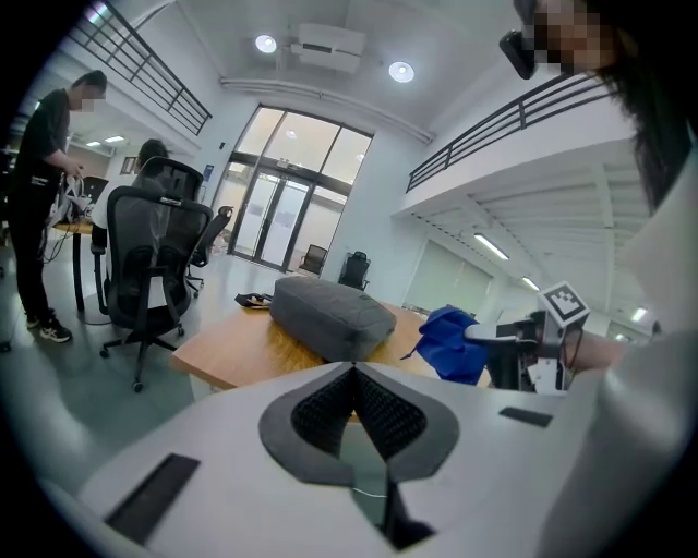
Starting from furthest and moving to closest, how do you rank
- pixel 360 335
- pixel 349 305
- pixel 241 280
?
pixel 241 280 > pixel 349 305 > pixel 360 335

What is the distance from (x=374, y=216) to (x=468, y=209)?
86.66 inches

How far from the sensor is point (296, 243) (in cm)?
404.2

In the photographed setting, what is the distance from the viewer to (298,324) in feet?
1.181

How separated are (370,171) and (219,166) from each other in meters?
4.061

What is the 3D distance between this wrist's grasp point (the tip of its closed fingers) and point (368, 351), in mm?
287

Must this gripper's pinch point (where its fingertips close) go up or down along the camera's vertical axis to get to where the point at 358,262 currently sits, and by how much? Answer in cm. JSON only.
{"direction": "up", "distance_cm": 47.6}

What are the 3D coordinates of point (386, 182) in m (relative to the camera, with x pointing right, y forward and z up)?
(0.926, 3.836, 2.543)

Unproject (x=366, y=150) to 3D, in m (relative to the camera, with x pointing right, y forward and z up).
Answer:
(0.431, 3.695, 3.451)

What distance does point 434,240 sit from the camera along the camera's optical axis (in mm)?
4288

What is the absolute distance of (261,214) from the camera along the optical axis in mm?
3792

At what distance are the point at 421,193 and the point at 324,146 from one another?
9.771ft

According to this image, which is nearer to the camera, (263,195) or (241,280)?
(241,280)

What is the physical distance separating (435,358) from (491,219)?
11.099ft

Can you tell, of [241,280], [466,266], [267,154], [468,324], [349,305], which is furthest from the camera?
[466,266]

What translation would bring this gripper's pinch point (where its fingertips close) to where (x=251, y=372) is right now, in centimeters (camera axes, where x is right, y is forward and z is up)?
(-18.3, 13.3, -10.8)

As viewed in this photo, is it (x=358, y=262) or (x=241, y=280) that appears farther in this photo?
(x=358, y=262)

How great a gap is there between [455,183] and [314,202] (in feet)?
10.602

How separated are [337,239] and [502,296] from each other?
6650mm

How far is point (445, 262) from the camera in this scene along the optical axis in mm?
4520

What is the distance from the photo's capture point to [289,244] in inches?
158.15

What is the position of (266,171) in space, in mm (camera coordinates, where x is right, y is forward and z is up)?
(-2220, 3613, 2893)

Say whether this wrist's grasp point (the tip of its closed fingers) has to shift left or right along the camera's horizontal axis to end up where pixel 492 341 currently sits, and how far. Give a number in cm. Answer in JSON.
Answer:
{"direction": "right", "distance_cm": 19.4}

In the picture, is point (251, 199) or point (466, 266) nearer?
point (251, 199)

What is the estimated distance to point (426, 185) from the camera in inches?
105.55

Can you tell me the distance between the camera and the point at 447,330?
0.249m

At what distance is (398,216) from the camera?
154.90 inches
